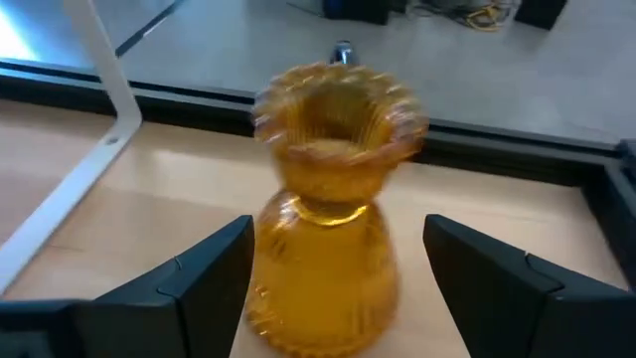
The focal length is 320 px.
Tell me which of the amber holder at (328, 215) and the surface at (540, 292) is more distant from the lens. Reply in plain English. Between the amber holder at (328, 215) and the surface at (540, 292), the one lying at greater depth is the amber holder at (328, 215).
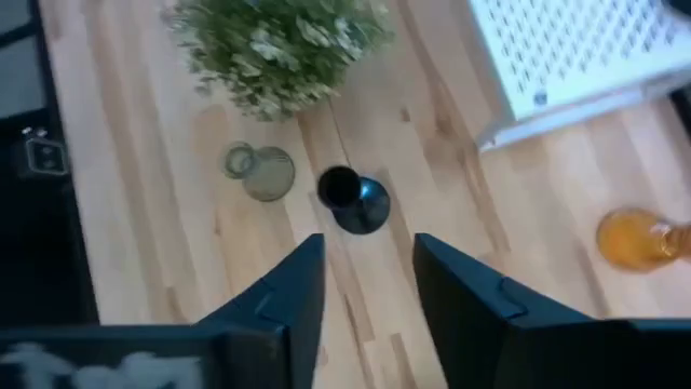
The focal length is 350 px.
Tell me which of the desk at (141, 151) and the surface at (298, 320) is more distant from the lens. Reply in plain English. Between the desk at (141, 151) and the surface at (298, 320), the one lying at greater depth is the desk at (141, 151).
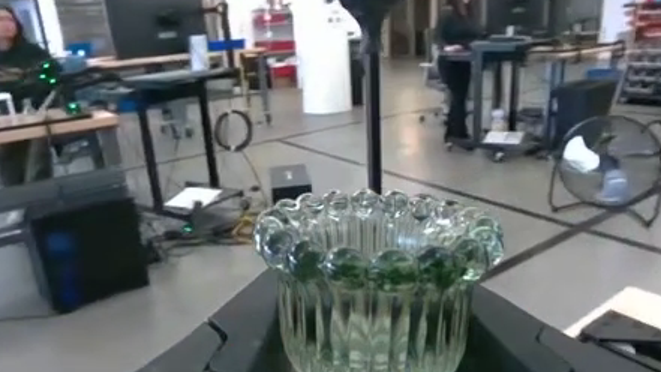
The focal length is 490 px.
Tell me which of the surface at (14, 119) and the surface at (607, 185) is more distant from the lens. Reply in plain English. Between the surface at (14, 119) and the surface at (607, 185), the one lying at greater depth is the surface at (607, 185).
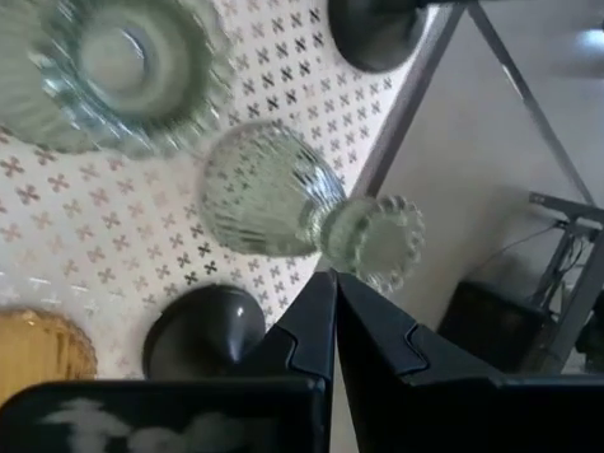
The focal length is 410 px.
Tell me which of the surface at (436, 252) and the surface at (27, 309) is more distant from the lens. Reply in plain English. Between the surface at (436, 252) and the surface at (27, 309), the one lying at greater depth is the surface at (436, 252).
